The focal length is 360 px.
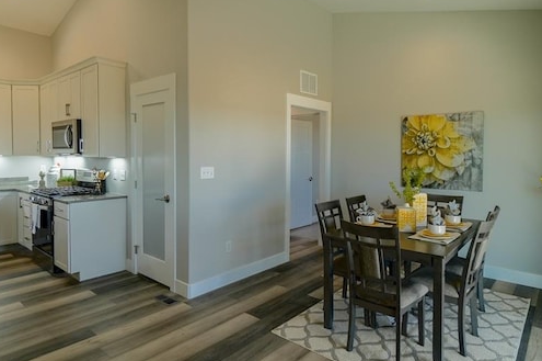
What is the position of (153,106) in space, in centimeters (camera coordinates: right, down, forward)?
(-129, -81, 397)

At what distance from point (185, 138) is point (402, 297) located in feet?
7.87

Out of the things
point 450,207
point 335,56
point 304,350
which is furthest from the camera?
point 335,56

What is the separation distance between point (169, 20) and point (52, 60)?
3.56 meters

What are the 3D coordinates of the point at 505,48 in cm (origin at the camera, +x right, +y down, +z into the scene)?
(261, -147, 386)

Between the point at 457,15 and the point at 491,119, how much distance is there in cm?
130

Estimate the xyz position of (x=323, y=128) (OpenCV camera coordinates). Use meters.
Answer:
(0.78, -0.77, 5.26)

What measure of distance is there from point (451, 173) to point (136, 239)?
3865mm

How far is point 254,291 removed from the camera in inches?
150

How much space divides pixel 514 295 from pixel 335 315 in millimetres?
1923

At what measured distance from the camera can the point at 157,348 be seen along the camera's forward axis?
2.76 m

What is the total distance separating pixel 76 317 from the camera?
3.25 meters

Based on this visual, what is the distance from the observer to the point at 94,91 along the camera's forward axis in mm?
4170

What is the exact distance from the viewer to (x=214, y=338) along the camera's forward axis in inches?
114

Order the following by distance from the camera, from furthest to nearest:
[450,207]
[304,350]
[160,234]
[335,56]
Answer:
[335,56]
[160,234]
[450,207]
[304,350]

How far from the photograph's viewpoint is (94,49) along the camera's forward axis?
487cm

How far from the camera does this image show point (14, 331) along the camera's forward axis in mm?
3016

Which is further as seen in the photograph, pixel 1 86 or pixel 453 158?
pixel 1 86

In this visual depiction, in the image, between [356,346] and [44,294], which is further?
[44,294]

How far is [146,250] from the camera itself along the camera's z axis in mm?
4227

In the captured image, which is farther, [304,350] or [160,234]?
[160,234]

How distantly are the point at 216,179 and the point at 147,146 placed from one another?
952mm

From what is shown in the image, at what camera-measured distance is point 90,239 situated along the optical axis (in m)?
4.13
